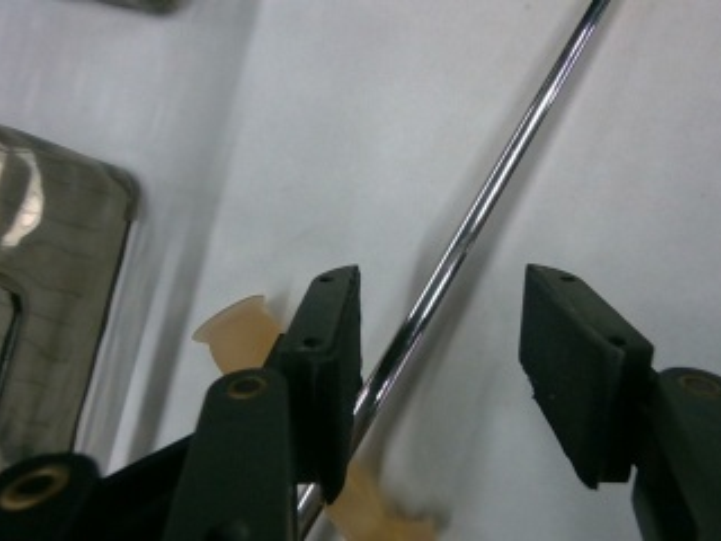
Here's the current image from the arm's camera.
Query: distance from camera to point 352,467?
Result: 0.129 m.
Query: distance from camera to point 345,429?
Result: 0.078 m.
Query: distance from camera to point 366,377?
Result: 0.132 m.
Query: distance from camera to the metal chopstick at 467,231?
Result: 0.127 m.
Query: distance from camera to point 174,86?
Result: 0.153 m.
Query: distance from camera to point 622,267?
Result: 0.116 m.
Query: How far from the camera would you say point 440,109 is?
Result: 0.130 m.
